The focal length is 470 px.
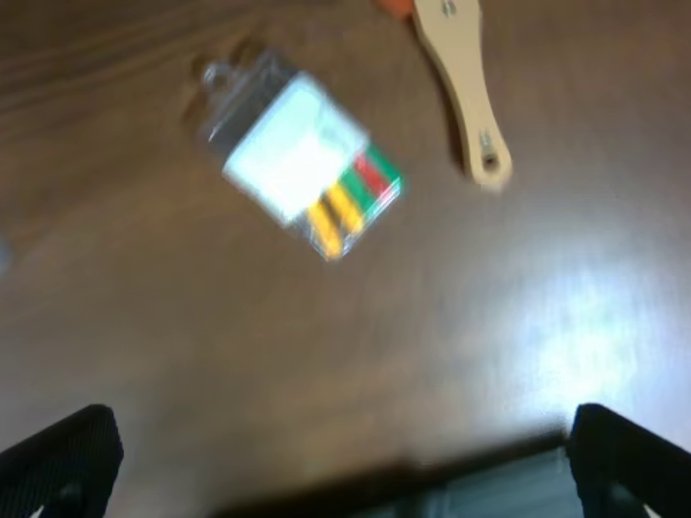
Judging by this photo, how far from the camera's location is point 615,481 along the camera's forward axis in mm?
79

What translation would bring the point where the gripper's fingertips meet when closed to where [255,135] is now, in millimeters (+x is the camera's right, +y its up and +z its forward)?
(-49, 104, 167)

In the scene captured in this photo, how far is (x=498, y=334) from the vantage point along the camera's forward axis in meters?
0.318

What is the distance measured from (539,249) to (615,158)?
7.3 cm

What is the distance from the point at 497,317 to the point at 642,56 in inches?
7.18

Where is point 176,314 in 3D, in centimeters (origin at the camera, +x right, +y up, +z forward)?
(-11.4, -3.7, 31.3)

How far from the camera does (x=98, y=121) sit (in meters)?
0.286

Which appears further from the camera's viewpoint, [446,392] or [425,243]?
[446,392]

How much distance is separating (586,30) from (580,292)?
163 millimetres

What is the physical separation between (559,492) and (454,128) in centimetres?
25.8

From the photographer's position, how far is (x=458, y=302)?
313mm

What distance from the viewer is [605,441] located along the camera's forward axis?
0.081 m

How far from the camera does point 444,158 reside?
0.963 ft

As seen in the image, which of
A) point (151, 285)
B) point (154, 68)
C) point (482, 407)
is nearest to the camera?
point (154, 68)

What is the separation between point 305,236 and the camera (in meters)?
0.303

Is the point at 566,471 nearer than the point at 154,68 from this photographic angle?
No

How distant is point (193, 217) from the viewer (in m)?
0.300

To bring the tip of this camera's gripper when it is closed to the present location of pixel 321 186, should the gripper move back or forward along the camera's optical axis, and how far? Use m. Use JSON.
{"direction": "forward", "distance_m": 0.175}

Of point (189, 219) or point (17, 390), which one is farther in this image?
point (17, 390)

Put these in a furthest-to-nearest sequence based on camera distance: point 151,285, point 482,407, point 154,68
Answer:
point 482,407
point 151,285
point 154,68

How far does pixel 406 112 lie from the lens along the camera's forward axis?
28.8 centimetres

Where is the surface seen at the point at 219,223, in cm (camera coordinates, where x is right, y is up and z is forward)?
(-8.1, 2.3, 30.0)

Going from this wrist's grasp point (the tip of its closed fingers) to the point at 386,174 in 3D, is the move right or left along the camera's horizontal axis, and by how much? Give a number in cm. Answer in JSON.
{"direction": "right", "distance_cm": 2.5}

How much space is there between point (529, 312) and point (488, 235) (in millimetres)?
61

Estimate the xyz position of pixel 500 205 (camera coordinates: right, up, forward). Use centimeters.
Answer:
(9.9, 3.5, 30.0)

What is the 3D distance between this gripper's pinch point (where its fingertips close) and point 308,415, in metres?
0.248

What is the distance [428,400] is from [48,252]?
0.904 ft
